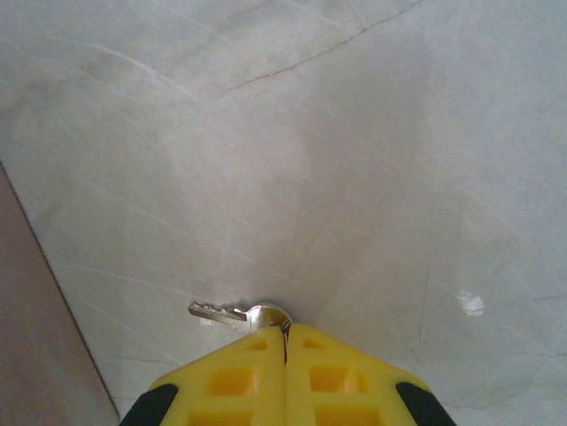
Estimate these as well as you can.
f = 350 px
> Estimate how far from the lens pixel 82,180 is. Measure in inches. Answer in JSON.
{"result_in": 3.7}
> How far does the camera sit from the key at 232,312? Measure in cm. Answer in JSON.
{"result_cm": 9.8}
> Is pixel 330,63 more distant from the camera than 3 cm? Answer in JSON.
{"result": true}
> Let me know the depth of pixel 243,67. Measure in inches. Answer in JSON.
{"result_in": 3.0}
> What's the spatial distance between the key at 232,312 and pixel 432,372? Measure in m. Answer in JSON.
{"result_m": 0.056}
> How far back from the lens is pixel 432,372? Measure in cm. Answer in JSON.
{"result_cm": 9.1}
